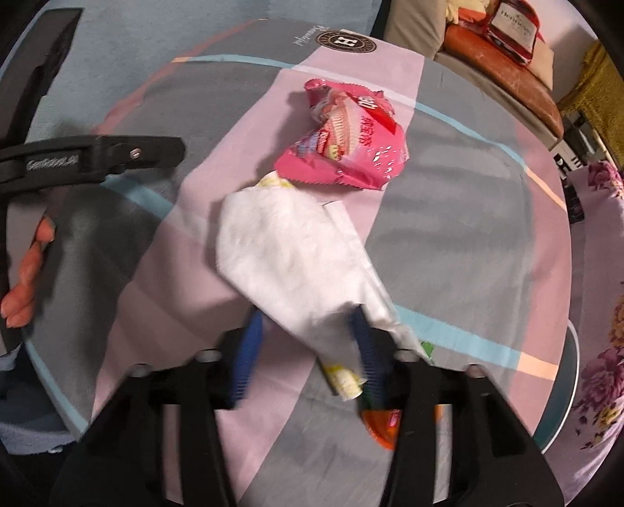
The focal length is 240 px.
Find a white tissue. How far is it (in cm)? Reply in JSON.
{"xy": [288, 250], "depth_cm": 11.7}
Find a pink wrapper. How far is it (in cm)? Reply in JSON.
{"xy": [347, 144], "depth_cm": 12.5}
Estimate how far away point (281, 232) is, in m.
0.118
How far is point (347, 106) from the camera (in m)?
0.129
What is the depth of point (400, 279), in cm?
14.0
